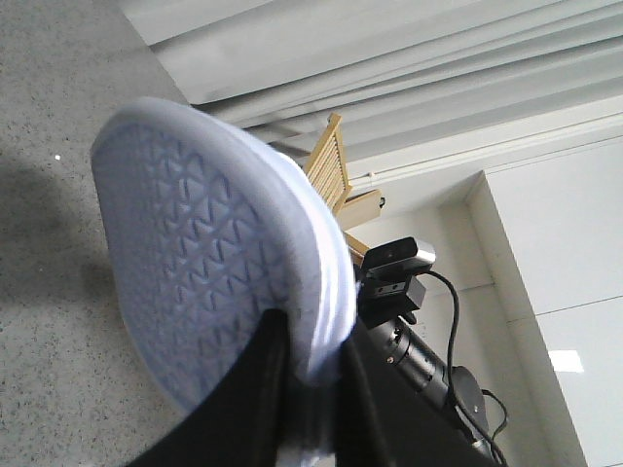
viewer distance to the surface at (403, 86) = 100.7 cm
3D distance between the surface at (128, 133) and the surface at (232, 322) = 6.7 cm
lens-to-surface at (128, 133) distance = 15.1 cm
